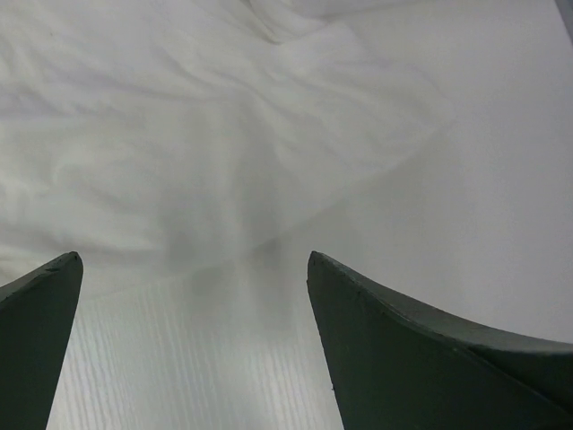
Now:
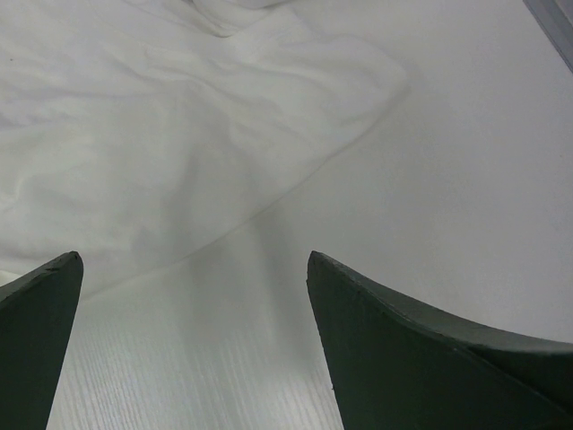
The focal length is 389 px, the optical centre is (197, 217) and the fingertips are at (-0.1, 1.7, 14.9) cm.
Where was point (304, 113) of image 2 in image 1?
[348, 135]
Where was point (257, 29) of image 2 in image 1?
[312, 41]
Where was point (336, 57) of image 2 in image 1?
[387, 83]
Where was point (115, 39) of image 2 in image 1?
[165, 31]
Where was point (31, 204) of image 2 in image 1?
[67, 192]
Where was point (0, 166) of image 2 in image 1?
[38, 151]
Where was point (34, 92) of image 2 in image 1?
[75, 74]
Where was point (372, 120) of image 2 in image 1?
[411, 150]
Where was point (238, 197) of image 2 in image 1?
[274, 210]
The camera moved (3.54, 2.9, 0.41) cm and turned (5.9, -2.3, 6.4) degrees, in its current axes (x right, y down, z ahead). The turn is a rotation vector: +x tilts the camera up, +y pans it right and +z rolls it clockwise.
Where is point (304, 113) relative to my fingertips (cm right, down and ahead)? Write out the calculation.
Match in image 1: (348, 135)
Lens distortion: small
With the camera's turn undone = (348, 135) rotated by (-5.9, 2.3, -6.4) degrees = (355, 158)
Shift in x = 355 − 304 = 51 px
Pixels from centre = 355 − 197 = 158 px
Depth = (focal length × move right − pixels from centre × move ahead) / shift = (389 × 3.54 − 158 × 0.41) / 51 = (1377.06 − 64.78) / 51 = 1312.28 / 51 = 25.7 cm
Right of the camera = (x − centre x) × depth / focal length = (304 − 197) × 25.7 / 389 = 7.1 cm
Down from the camera = (y − centre y) × depth / focal length = (113 − 217) × 25.7 / 389 = -6.9 cm
From the fingertips = (right, down, depth) − fingertips = (7.1, -6.9, 25.7) − (-0.1, 1.7, 14.9) = (7.2, -8.6, 10.8) cm
Between the fingers? no
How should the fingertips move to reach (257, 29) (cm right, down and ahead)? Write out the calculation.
Match in image 1: (312, 41)
Lens distortion: small
With the camera's turn undone = (312, 41) rotated by (-5.9, 2.3, -6.4) degrees = (306, 73)
Shift in x = 306 − 257 = 49 px
Pixels from centre = 306 − 197 = 109 px
Depth = (focal length × move right − pixels from centre × move ahead) / shift = (389 × 3.54 − 109 × 0.41) / 49 = (1377.06 − 44.69) / 49 = 1332.37 / 49 = 27.2 cm
Right of the camera = (x − centre x) × depth / focal length = (257 − 197) × 27.2 / 389 = 4.2 cm
Down from the camera = (y − centre y) × depth / focal length = (29 − 217) × 27.2 / 389 = -13.1 cm
From the fingertips = (right, down, depth) − fingertips = (4.2, -13.1, 27.2) − (-0.1, 1.7, 14.9) = (4.3, -14.8, 12.3) cm
Between the fingers? no
